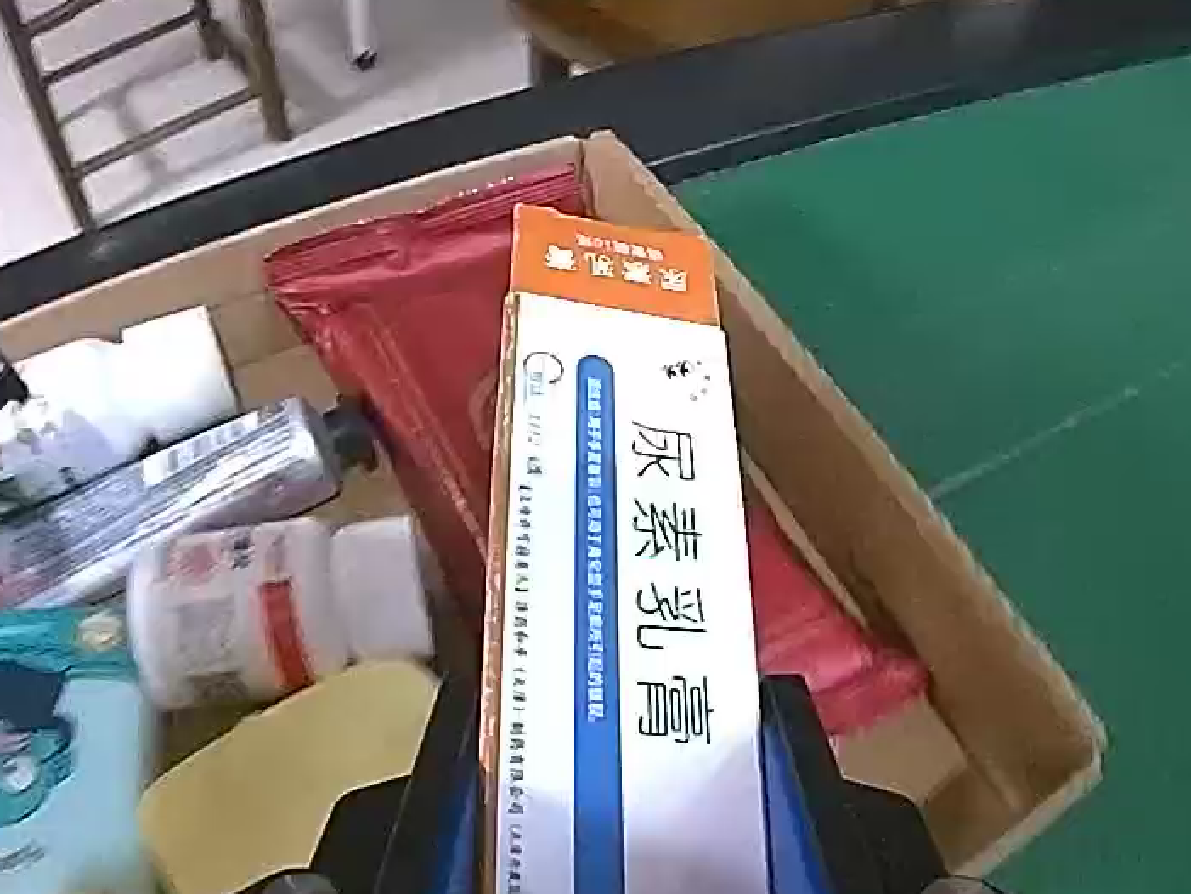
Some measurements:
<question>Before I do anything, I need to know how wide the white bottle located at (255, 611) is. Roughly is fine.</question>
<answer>About 3 centimetres across.</answer>
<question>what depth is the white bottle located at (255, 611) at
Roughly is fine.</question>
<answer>I'd say 18 centimetres.</answer>
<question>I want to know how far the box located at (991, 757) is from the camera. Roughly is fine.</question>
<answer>The camera is 19 centimetres from the box located at (991, 757).</answer>
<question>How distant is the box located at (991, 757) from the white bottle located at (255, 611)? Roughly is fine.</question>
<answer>Approximately 14 centimetres.</answer>
